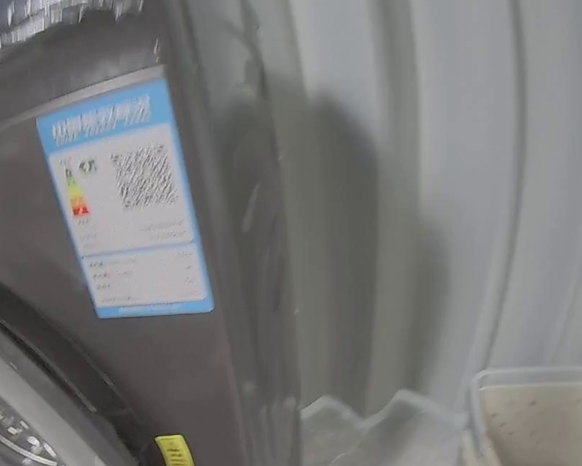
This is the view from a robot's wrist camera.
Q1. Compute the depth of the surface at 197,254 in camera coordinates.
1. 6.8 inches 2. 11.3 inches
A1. 1

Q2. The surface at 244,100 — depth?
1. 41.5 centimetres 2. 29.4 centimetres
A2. 2

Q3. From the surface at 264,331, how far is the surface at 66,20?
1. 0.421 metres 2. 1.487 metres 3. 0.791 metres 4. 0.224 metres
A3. 4

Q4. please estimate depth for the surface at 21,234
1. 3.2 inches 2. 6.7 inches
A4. 2

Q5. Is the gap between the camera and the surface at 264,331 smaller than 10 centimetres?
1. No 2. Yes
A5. 1

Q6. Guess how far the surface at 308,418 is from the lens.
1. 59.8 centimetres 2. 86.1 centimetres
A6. 2

